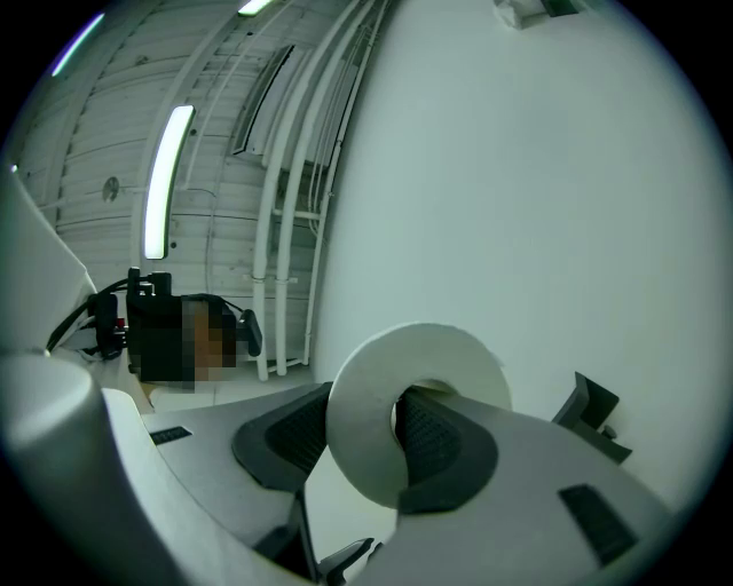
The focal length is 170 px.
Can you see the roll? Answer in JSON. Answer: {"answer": true}
